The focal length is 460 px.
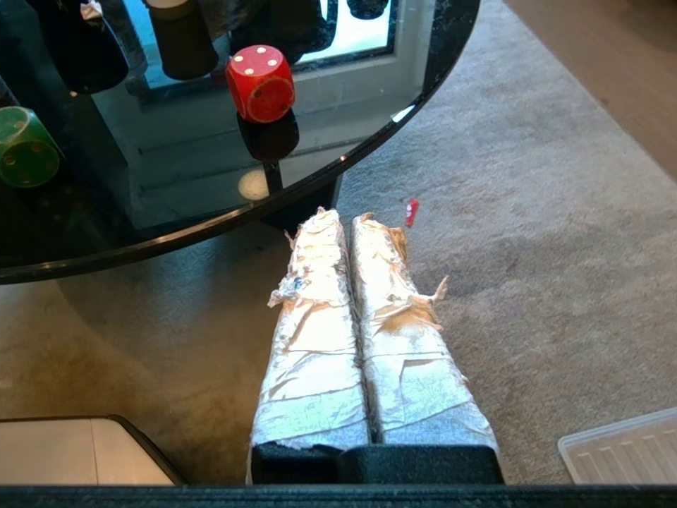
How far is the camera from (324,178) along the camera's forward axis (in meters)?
0.38

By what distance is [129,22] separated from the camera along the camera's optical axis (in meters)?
0.50

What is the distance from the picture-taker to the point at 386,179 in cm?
93.6

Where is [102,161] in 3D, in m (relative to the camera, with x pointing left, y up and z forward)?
(0.208, 0.081, 0.380)

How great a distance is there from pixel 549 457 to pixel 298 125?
0.58m

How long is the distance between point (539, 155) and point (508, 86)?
228mm

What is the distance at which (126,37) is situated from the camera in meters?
0.48

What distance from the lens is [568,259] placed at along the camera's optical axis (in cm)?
83.3

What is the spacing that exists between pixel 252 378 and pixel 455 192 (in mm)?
531

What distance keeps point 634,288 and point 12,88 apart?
946 mm

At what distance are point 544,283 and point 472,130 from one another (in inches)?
15.36

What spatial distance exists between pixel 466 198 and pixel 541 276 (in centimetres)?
20.6

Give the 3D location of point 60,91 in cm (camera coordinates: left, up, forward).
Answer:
(28.3, 16.5, 43.5)

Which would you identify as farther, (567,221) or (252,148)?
(567,221)

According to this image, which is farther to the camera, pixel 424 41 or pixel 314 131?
pixel 424 41

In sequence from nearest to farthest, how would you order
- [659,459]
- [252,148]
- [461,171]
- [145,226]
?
[145,226]
[252,148]
[659,459]
[461,171]

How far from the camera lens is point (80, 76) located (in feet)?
1.47

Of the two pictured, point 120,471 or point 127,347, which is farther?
point 127,347

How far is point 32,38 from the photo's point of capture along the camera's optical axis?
0.49m

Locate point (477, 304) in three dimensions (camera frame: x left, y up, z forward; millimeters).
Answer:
(-233, -87, 785)

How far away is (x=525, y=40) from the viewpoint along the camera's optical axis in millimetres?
1195

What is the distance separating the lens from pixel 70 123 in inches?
16.02

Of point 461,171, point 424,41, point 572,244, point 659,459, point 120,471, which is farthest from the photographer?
point 461,171
